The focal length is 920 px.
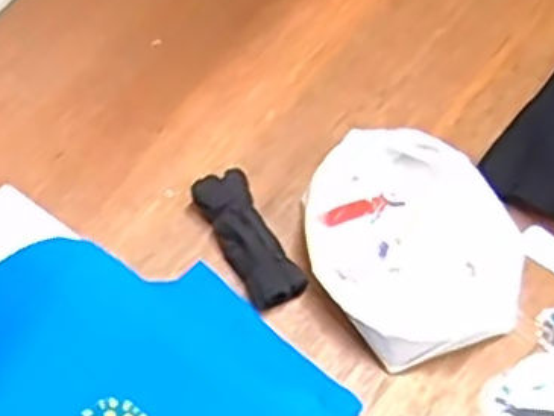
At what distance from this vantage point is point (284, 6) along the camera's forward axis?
0.93 meters

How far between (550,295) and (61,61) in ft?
1.65

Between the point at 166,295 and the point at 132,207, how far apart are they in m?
0.12

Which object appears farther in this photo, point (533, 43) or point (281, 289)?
point (533, 43)

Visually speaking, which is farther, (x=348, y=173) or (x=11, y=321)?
(x=348, y=173)

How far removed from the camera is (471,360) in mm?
746

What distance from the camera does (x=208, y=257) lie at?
0.79 meters

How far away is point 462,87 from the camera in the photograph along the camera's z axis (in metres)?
0.87

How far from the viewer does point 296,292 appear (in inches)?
29.74

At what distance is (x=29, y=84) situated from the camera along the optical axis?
2.877 ft

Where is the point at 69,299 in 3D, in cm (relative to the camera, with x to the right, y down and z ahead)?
(-15.2, 6.7, 66.7)

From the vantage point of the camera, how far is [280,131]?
85.0cm

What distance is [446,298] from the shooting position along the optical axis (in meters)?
0.76

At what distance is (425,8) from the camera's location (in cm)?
89.8

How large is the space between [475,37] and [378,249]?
24.7cm

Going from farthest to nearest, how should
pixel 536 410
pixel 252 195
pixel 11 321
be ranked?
1. pixel 252 195
2. pixel 536 410
3. pixel 11 321

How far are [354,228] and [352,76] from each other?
16.1cm

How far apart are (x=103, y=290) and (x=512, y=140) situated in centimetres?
41.2

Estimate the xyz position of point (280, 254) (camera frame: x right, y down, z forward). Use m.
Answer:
(0.002, 0.039, 0.765)

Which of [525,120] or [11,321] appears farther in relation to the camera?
[525,120]

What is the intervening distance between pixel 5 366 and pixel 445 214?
0.39 m

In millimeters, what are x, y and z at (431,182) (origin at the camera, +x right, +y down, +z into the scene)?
(134, -22, 806)

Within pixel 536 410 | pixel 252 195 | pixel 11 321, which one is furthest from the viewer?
pixel 252 195
